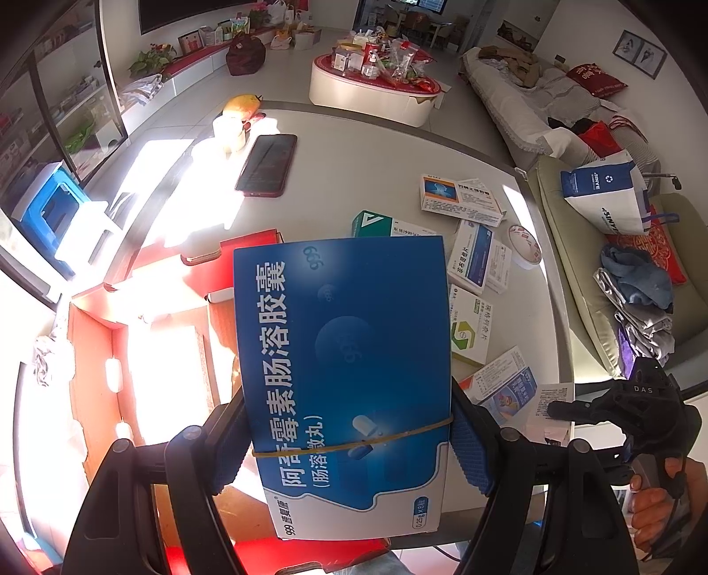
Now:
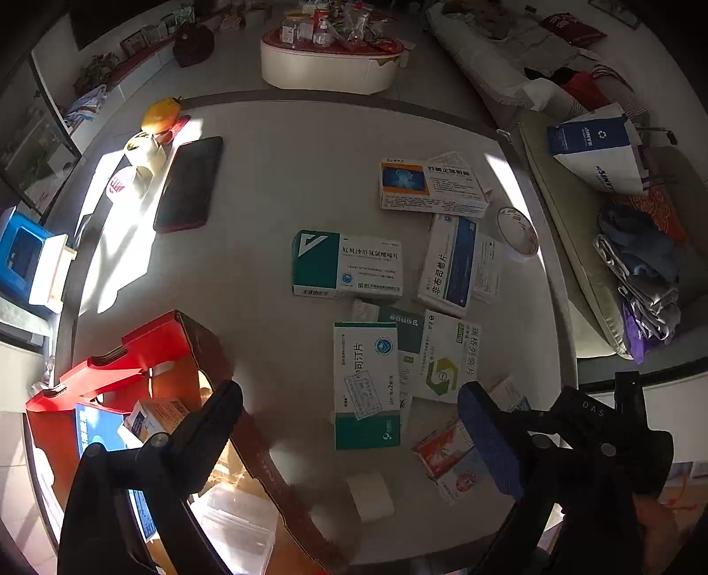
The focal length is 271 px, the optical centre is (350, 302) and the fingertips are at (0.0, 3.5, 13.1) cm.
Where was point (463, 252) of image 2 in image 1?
[481, 249]
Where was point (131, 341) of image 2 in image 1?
[230, 246]
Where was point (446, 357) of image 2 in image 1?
[466, 321]
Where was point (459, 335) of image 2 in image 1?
[476, 307]
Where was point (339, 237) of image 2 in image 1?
[391, 220]
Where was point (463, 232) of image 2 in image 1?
[482, 235]
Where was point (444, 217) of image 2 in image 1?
[468, 223]
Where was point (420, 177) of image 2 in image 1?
[452, 190]
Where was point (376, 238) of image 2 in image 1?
[419, 226]
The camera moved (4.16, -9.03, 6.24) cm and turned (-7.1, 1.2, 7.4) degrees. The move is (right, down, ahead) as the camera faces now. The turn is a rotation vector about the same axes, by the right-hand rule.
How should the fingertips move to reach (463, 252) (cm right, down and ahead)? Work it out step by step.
In image 1: (481, 249)
Lens distortion: too large to triangulate
Depth by eye ≈ 29.5 cm
Right of the camera ≈ 13.3 cm
Down from the camera ≈ -5.9 cm
Offset = (right, down, depth) − fingertips = (13.3, -5.9, 29.5) − (0.0, 3.5, 13.1) = (13.3, -9.4, 16.4) cm
Between the fingers? no
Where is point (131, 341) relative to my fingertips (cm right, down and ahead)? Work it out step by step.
In image 1: (230, 246)
Lens distortion: too large to triangulate
Depth by eye ≈ 14.8 cm
Right of the camera ≈ -15.9 cm
Down from the camera ≈ 2.8 cm
Offset = (right, down, depth) − fingertips = (-15.9, 2.8, 14.8) − (0.0, 3.5, 13.1) = (-15.9, -0.7, 1.7) cm
Between the fingers? no
